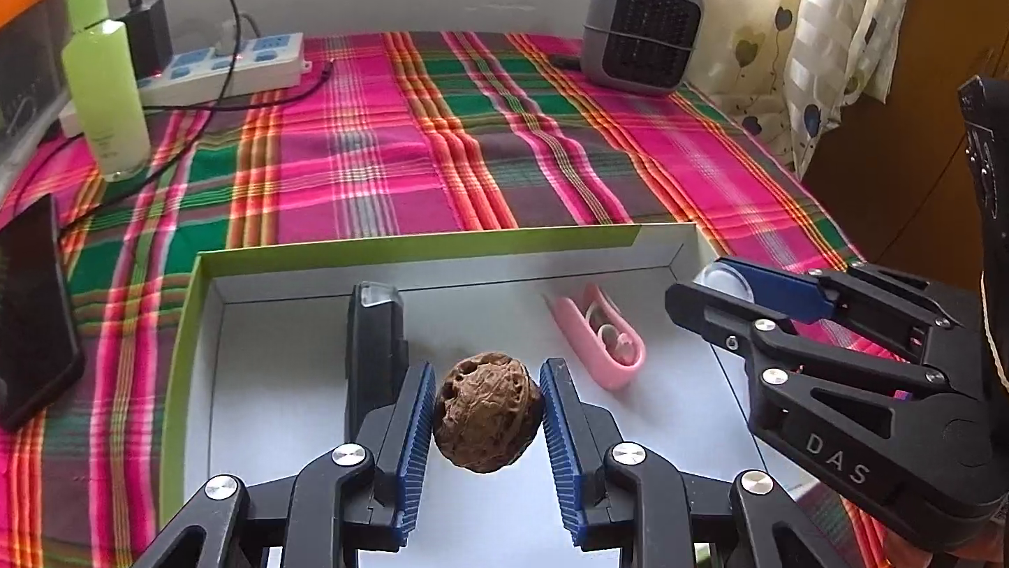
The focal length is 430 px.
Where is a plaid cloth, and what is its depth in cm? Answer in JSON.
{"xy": [417, 151], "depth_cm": 26.5}
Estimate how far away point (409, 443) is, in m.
0.083
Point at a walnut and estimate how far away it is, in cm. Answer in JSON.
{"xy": [488, 411], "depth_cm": 10.0}
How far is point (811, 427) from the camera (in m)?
0.075
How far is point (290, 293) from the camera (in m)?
0.178
